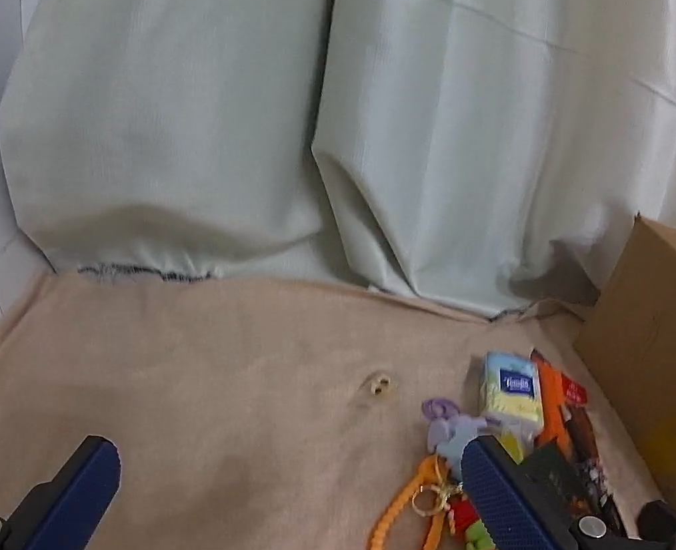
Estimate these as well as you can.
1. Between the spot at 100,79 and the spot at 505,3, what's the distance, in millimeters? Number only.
330
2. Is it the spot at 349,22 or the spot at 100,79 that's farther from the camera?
spot at 349,22
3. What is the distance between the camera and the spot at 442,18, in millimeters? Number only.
274
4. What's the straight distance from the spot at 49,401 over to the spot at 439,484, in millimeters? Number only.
291
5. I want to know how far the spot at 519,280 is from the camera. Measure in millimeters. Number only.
485
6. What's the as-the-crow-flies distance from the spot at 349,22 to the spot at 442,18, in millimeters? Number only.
79
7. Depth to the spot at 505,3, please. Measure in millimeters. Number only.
285
